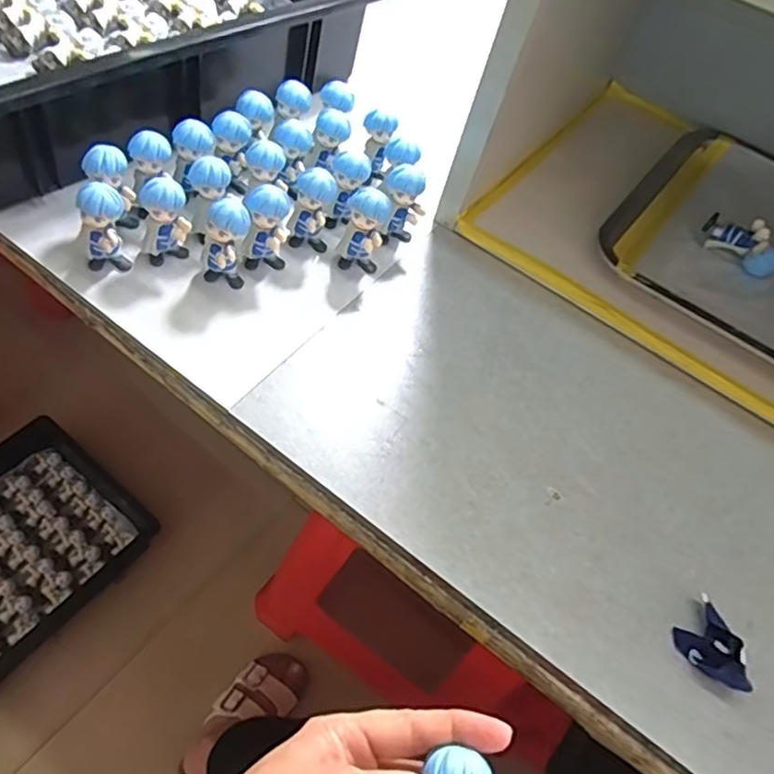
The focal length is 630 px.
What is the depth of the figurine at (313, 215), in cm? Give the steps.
Endpoints: (317, 166), (300, 246)
Actual size ≈ 6.0 cm
Size in pixels = sqrt((317 - 300)^2 + (246 - 166)^2) = 82 px
Depth = focal length * actual size / size in pixels = 630 * 6.0 / 82 = 46.1 cm
